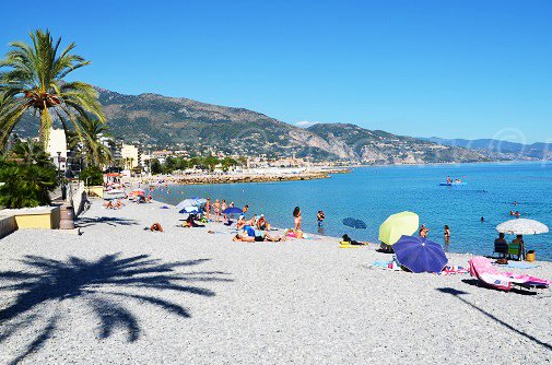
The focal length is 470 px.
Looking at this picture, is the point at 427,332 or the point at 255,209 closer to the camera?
the point at 427,332

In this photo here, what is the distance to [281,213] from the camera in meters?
42.0

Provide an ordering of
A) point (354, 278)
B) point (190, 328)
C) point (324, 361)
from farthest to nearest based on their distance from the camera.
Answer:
point (354, 278) → point (190, 328) → point (324, 361)

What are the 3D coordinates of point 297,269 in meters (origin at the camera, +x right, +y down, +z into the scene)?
(0.62, 2.47, 13.39)

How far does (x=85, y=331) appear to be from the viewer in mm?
7623

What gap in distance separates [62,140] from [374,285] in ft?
124

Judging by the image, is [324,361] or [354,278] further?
[354,278]

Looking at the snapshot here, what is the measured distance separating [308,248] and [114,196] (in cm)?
3837

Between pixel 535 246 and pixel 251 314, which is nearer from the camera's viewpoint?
pixel 251 314

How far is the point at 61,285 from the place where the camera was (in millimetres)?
10392

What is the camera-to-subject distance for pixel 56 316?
8.29 m

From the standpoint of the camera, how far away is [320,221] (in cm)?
3498

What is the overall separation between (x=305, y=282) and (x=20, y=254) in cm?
774

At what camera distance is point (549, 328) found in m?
8.48

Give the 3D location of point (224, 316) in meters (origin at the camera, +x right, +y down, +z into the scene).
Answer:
(-0.95, 2.48, 8.76)

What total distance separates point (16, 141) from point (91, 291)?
196 feet

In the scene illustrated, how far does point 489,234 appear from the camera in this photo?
29267 mm

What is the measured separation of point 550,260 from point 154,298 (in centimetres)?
1771

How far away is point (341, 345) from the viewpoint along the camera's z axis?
7431mm

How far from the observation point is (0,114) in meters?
17.3

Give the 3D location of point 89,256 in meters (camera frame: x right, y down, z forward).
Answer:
(-5.40, 2.13, 13.69)

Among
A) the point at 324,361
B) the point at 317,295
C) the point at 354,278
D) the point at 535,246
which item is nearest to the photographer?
the point at 324,361

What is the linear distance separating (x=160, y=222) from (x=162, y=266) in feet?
48.0
